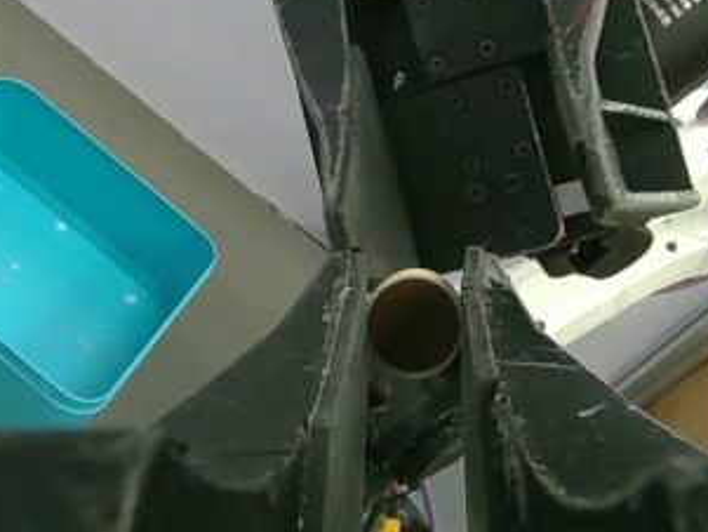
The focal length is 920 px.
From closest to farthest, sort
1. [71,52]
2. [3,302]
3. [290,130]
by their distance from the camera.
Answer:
[3,302] < [71,52] < [290,130]

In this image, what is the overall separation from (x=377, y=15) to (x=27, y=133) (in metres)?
0.418

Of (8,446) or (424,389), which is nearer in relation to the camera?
(8,446)

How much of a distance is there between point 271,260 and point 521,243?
526 mm

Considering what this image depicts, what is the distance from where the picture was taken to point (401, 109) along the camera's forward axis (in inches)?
9.97

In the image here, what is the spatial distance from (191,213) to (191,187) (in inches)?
1.32

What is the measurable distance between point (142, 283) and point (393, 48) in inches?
16.33

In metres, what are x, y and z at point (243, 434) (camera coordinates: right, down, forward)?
(-0.009, 0.014, 0.081)

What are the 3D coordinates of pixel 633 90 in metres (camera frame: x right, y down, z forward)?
(0.073, -0.046, 0.233)

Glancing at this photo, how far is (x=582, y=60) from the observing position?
19.3 cm

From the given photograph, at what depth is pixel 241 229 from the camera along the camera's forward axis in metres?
0.759

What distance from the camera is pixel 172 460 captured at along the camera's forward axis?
0.042 meters

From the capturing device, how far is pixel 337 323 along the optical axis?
4.38 inches

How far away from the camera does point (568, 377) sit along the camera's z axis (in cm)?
9.4

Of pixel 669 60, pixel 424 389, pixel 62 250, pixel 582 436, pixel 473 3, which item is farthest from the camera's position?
pixel 62 250

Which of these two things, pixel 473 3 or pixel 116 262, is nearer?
pixel 473 3

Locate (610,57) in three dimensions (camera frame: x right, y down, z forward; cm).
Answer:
(6.8, -5.5, 23.5)

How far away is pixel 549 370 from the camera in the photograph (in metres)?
0.096

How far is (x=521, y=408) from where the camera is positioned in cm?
8.5

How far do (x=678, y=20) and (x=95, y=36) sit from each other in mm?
607

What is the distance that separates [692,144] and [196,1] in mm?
492

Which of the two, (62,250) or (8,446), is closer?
(8,446)

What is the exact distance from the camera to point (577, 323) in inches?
21.52
